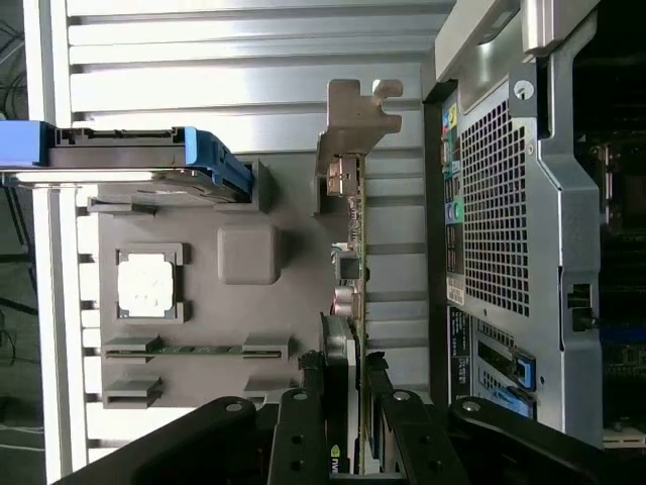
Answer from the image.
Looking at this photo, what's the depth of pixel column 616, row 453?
31.3 centimeters.
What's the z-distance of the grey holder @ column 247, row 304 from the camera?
32.9 centimeters.
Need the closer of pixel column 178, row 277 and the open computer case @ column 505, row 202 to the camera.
The open computer case @ column 505, row 202.
